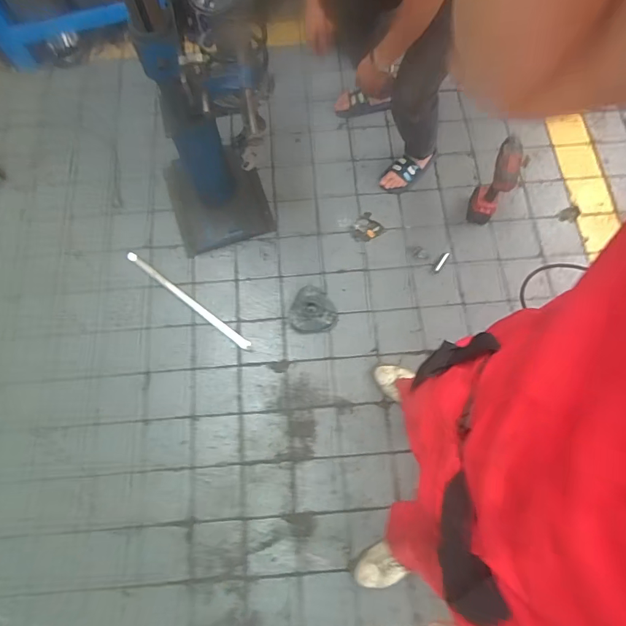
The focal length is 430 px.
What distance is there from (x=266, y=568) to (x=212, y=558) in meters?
0.160

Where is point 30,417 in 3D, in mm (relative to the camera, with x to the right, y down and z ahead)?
(-913, 338, 1375)

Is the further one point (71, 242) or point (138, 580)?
point (71, 242)

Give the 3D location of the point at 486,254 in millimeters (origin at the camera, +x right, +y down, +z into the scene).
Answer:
(616, -208, 1513)

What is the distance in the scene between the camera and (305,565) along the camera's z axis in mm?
1220

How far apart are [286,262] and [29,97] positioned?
1385 millimetres

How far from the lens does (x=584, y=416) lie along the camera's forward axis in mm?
258

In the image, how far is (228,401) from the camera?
4.502 ft

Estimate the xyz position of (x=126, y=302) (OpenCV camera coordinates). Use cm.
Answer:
(-65.5, -3.8, 149.2)

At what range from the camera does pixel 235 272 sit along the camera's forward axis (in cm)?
151.0

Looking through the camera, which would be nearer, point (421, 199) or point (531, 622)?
point (531, 622)

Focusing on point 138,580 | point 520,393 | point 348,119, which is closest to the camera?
point 520,393

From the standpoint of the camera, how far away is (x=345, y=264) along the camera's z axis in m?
1.511

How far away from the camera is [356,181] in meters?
1.585

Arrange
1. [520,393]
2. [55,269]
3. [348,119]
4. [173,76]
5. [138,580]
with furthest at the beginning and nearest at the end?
1. [348,119]
2. [55,269]
3. [138,580]
4. [173,76]
5. [520,393]

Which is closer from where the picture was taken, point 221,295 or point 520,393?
point 520,393

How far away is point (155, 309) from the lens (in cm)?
148.5

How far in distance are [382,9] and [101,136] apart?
1.188 metres

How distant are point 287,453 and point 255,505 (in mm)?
175

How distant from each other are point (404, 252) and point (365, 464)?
73.4 cm

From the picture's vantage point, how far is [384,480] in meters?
1.283

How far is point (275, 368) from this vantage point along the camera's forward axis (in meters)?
1.408

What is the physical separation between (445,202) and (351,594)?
1314mm
